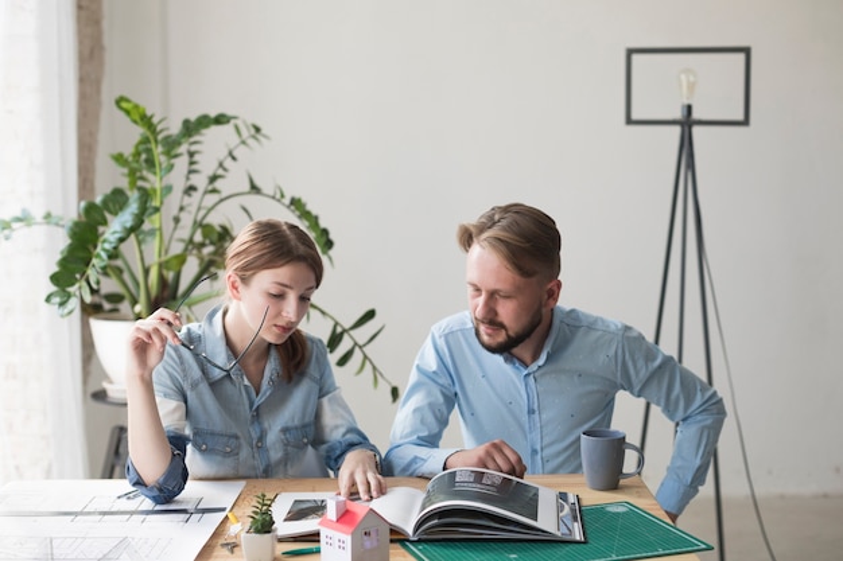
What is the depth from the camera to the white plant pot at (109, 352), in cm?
287.7
